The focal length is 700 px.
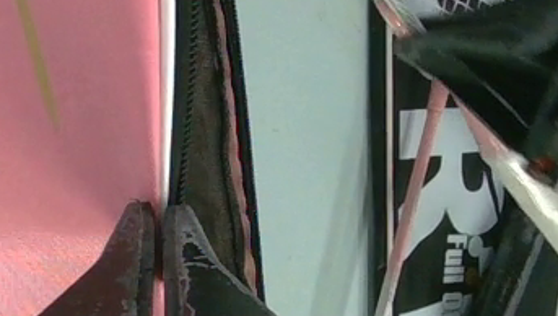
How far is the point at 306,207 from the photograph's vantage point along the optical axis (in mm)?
388

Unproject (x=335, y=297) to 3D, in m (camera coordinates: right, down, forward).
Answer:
(0.030, 0.078, 0.407)

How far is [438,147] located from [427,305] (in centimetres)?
9.4

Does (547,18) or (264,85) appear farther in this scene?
(264,85)

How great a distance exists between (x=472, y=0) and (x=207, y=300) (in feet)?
1.29

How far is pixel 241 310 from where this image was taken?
3.51 inches

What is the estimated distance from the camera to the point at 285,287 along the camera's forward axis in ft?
1.26

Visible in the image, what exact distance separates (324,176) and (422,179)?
0.214 feet

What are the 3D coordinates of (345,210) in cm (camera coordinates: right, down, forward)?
(3.6, 3.0, 40.7)

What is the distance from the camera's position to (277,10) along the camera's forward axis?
1.194 ft

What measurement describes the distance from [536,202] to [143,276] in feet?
0.90

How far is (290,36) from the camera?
0.37 m

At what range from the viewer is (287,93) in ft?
1.22

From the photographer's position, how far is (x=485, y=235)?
469mm

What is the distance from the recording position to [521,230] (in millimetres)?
463

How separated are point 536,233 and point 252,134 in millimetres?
208

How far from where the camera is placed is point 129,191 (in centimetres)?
14.7

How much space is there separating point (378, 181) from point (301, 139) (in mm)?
60

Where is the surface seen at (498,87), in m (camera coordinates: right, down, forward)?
(0.094, -0.031, 0.323)
